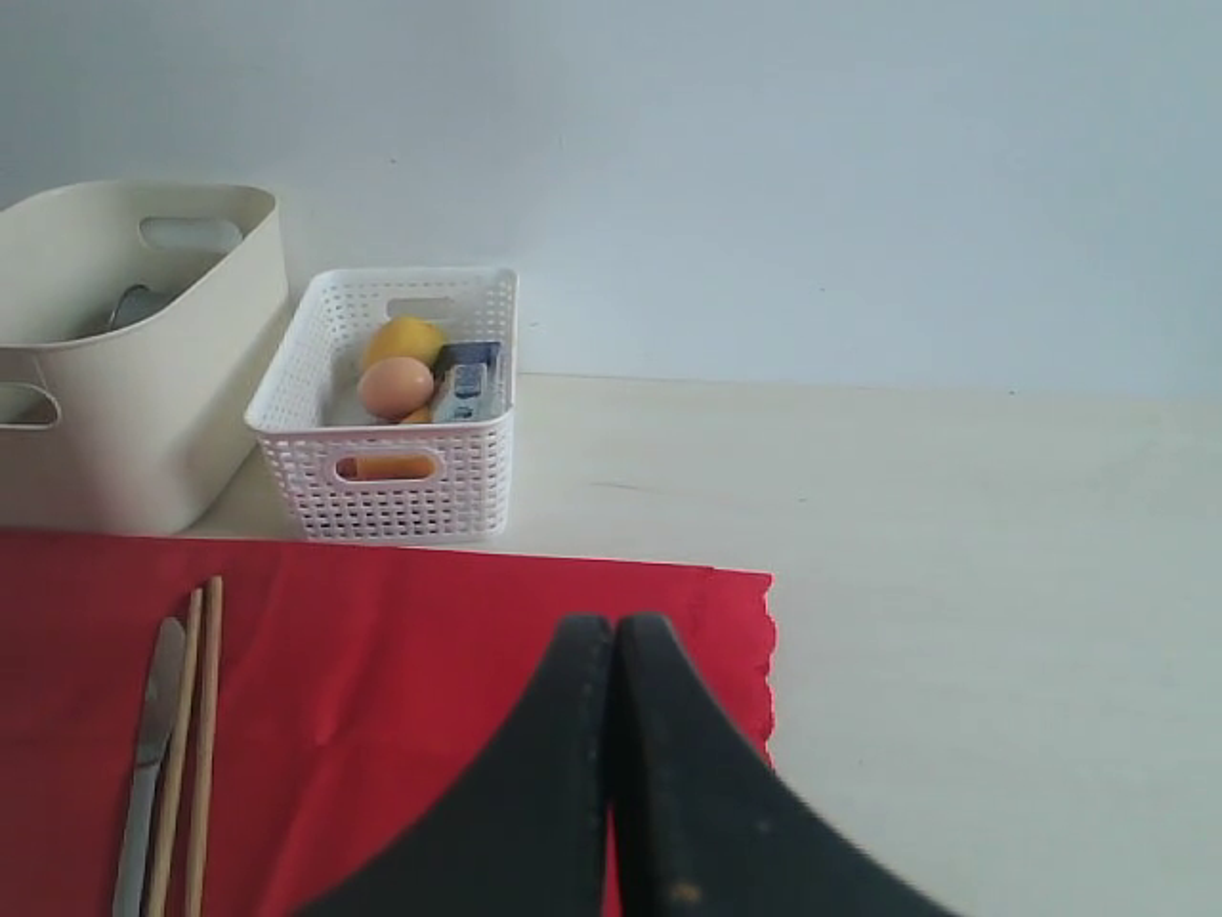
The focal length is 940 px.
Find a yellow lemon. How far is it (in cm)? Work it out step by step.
Position in the image: (405, 335)
Endpoints: (370, 343), (444, 339)
Span in the image = √((444 - 370)² + (343 - 339)²) = 74 px
Real span ≈ 5.2 cm
Depth = focal length · real span / span in the image = 940 · 5.2 / 74 = 66.1 cm
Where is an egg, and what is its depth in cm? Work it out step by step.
Position in the image: (396, 386)
Endpoints: (363, 406), (428, 366)
Span in the image = √((428 - 363)² + (406 - 366)²) = 76 px
Real span ≈ 5.1 cm
Depth = focal length · real span / span in the image = 940 · 5.1 / 76 = 63.1 cm
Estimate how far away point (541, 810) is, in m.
0.07
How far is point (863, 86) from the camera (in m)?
0.59
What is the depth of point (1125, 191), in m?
0.61
